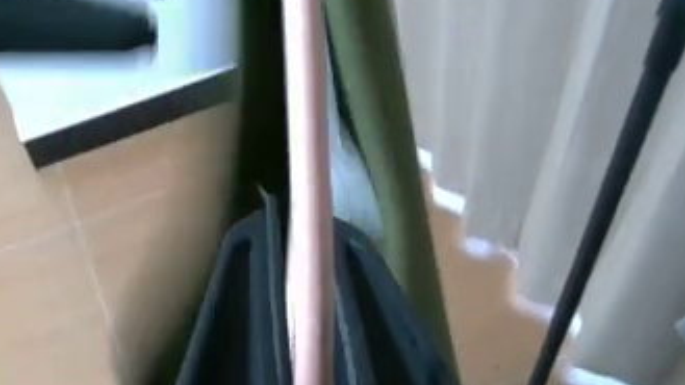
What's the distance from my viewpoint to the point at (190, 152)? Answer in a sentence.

The range from the camera to the point at (190, 152) is 1.85 m.

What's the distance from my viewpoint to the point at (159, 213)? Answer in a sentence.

The range from the camera to the point at (159, 213) is 1.70 m.

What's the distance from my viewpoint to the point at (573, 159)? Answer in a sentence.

The range from the camera to the point at (573, 159) is 1.13 m.

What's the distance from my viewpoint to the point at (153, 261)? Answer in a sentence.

The range from the camera to the point at (153, 261) is 1.57 m.

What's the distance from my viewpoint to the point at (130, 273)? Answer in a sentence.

The range from the camera to the point at (130, 273) is 1.55 m.

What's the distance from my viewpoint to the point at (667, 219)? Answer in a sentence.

The range from the camera to the point at (667, 219) is 1.01 m.

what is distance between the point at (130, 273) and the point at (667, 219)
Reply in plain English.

Straight-line distance, the point at (130, 273) to the point at (667, 219): 1.11 m.

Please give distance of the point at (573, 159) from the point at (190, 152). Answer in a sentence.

The distance separating the point at (573, 159) and the point at (190, 152) is roughly 1.06 m.

